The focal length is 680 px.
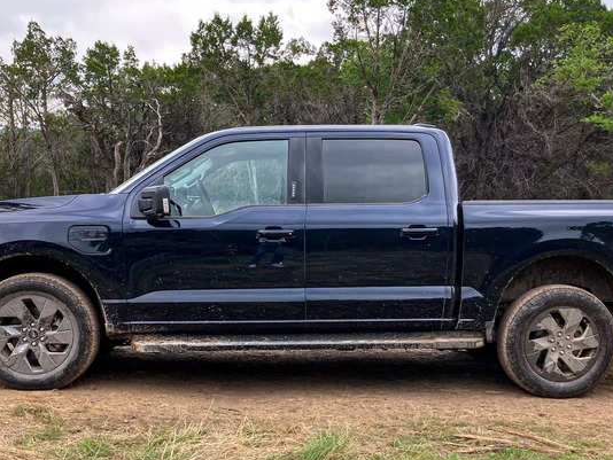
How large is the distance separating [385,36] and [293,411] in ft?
98.4

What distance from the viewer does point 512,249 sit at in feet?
15.9

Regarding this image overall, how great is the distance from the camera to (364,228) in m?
4.84

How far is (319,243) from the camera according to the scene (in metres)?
4.84

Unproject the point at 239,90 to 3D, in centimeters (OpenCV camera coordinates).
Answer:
(-362, -757, 3700)

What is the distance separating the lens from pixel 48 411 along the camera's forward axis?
431 cm

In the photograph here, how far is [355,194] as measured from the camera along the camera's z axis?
5.00 metres

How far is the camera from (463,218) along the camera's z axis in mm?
4895

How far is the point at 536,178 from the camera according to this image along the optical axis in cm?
2940

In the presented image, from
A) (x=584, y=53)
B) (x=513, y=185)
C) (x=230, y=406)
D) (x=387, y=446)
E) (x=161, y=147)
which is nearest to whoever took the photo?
(x=387, y=446)

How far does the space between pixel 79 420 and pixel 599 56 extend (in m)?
24.5

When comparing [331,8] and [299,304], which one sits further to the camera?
[331,8]

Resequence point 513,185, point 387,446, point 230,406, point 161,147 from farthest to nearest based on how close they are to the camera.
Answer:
1. point 161,147
2. point 513,185
3. point 230,406
4. point 387,446

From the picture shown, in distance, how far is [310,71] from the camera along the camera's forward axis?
120ft

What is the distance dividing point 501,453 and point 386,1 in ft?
99.1

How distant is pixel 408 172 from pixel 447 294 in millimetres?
949

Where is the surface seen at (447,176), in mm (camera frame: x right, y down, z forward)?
(1051, -403, 5055)

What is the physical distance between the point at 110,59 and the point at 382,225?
124 ft

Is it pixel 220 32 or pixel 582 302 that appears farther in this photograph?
pixel 220 32

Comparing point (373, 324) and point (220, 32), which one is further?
point (220, 32)

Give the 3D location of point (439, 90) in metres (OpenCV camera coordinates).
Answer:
(6.58, -6.95, 33.64)

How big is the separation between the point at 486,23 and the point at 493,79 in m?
3.08

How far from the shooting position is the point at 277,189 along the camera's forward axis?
16.4 feet
